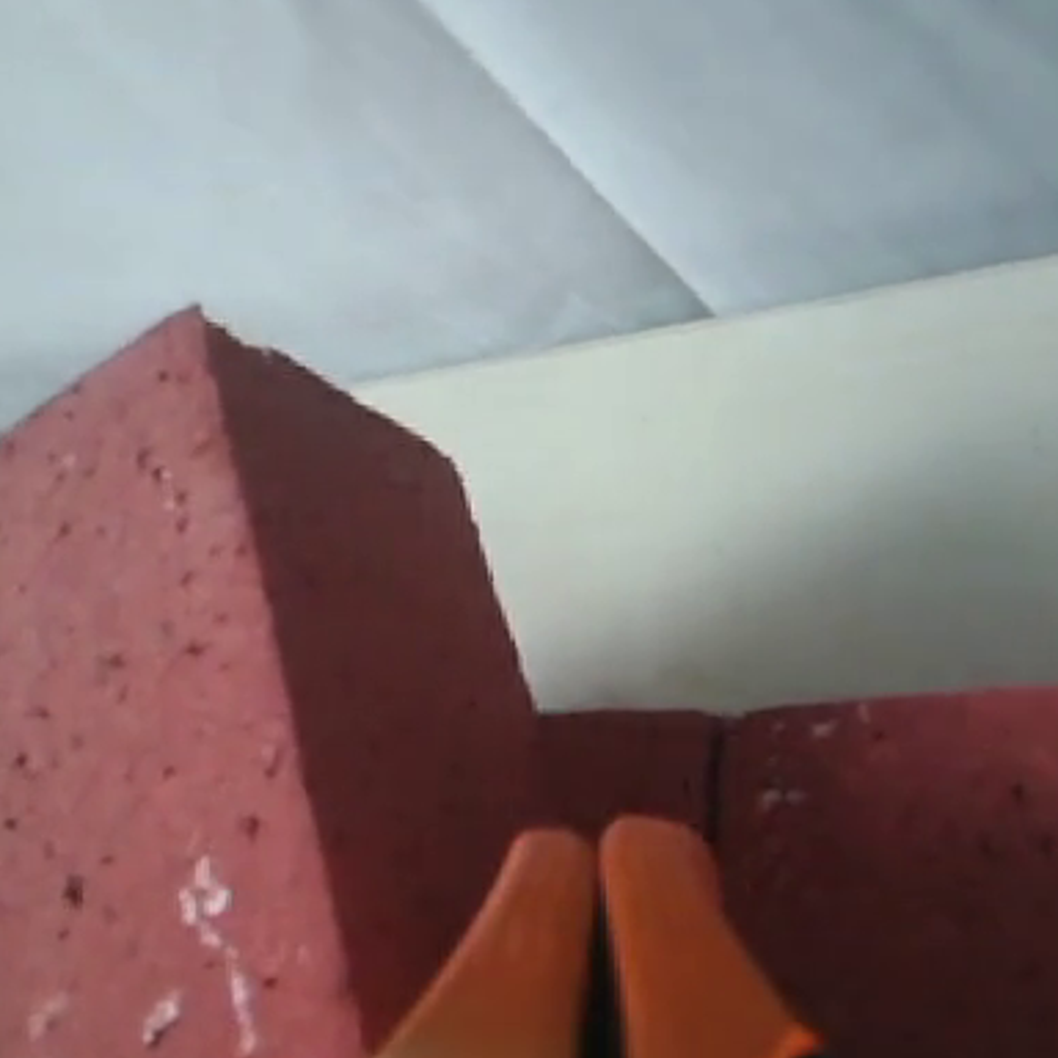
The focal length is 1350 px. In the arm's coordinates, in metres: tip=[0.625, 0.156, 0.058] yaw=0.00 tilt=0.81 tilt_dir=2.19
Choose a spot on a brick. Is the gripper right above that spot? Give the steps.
Brick: pixel (133, 750)
Spot straight below the gripper: (761, 938)
Offset right in the picture ≈ -0.041 m
Offset up in the picture ≈ 0.016 m
Picture right, in the arm's axes = (cos(yaw), sin(yaw)) = (cos(0.00), sin(0.00)) = (1.000, 0.000)
Picture up, in the arm's axes = (-sin(yaw), cos(yaw)) = (0.000, 1.000)
Move = offset right × picture right + offset up × picture up = -0.041 × (1.000, 0.000) + 0.016 × (0.000, 1.000) = (-0.041, 0.016) m
Target = tip + move = (0.625, 0.156) + (-0.041, 0.016) = (0.584, 0.172) m
Length of the move = √((-0.041)² + 0.016²) = 0.044 m
Lined up (within 0.02 m)? 0.044 ≥ 0.02, so no
